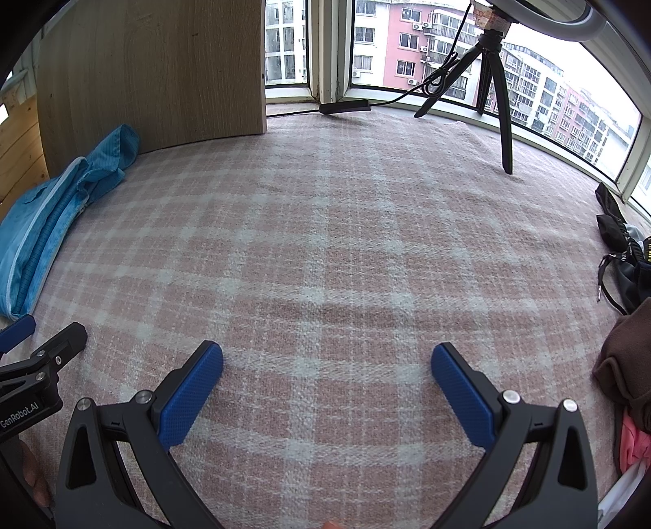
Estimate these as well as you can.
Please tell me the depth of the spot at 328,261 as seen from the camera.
about 14.7 cm

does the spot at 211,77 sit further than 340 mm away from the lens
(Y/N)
N

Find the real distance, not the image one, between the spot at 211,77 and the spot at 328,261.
about 26.7 cm

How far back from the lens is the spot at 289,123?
about 28.0 cm

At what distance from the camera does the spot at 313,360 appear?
about 11.2 cm

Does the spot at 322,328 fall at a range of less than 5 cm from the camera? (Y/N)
N

